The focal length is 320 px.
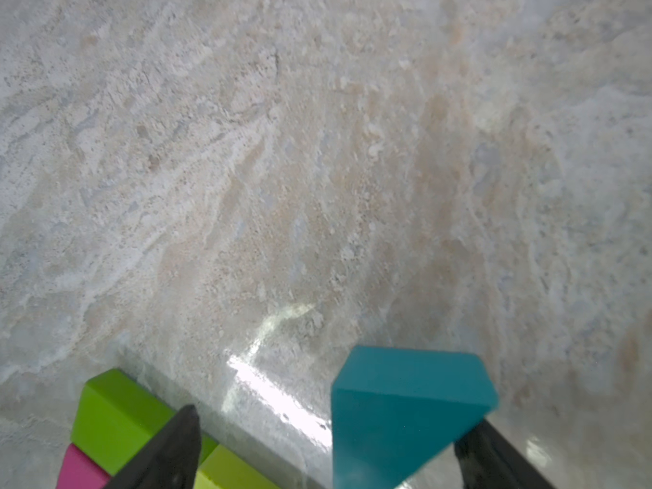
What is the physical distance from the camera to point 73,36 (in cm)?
14.8

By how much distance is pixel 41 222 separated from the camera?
16.3 centimetres

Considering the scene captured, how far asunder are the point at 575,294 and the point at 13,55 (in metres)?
0.260

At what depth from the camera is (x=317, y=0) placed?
4.49 inches

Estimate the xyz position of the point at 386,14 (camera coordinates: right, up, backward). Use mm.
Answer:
(21, 73, -108)

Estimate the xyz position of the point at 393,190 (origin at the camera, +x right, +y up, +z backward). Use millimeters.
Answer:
(24, 18, -112)

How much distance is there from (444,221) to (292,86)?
0.072m

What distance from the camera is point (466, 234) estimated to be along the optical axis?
10.6 centimetres

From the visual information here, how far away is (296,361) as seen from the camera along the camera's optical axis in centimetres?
12.8

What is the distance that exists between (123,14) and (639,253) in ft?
0.680

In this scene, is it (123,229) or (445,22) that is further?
(123,229)

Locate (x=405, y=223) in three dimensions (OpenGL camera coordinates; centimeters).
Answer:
(2.7, 0.7, -11.2)

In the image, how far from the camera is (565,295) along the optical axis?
9.9 centimetres

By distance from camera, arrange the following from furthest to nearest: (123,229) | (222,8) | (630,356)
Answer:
(123,229) → (222,8) → (630,356)

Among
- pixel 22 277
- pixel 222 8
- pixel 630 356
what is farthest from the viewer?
pixel 22 277

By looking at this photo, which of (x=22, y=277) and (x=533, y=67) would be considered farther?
(x=22, y=277)

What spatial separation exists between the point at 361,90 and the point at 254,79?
0.138 ft

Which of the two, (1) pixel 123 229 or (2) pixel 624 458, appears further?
(1) pixel 123 229

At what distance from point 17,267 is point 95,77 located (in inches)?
4.02

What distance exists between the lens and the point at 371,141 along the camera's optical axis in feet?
0.370

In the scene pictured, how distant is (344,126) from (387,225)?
3.6 cm

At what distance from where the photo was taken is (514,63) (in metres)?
0.098

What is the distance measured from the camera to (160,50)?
135 millimetres
